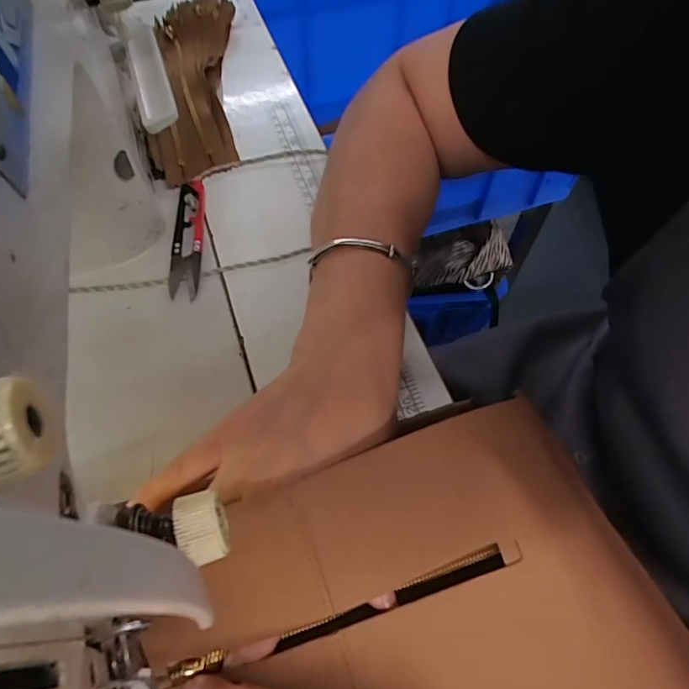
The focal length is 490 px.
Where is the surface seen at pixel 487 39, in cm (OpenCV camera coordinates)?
(8.9, -18.9, 30.7)

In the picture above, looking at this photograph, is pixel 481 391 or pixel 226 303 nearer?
pixel 226 303

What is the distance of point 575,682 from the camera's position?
0.213m

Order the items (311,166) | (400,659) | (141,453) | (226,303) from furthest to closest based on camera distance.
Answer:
1. (311,166)
2. (226,303)
3. (141,453)
4. (400,659)

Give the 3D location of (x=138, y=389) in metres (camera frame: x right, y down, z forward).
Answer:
(-0.127, 0.028, 0.299)

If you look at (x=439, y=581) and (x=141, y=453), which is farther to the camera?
(x=141, y=453)

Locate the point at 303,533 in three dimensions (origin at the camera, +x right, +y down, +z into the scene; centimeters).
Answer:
(-1.8, 8.3, 21.2)

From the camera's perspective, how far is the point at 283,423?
232 millimetres

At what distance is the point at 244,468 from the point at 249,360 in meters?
0.099

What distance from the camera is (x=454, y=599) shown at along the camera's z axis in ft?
0.738

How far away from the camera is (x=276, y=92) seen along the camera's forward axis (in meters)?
0.437

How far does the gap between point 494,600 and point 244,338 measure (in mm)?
204

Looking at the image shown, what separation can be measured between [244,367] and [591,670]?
235 mm

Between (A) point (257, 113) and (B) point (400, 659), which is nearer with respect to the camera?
(B) point (400, 659)

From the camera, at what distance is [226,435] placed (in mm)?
235

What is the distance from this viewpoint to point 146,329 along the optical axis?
320 millimetres

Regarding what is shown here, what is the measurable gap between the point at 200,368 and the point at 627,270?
25.5 cm

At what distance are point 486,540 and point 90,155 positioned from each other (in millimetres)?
300

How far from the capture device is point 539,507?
0.236m

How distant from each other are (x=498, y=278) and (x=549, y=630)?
67.1 cm

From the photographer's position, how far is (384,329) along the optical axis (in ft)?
0.841

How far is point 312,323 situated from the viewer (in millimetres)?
259

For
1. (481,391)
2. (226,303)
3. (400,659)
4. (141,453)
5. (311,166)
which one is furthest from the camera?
(481,391)
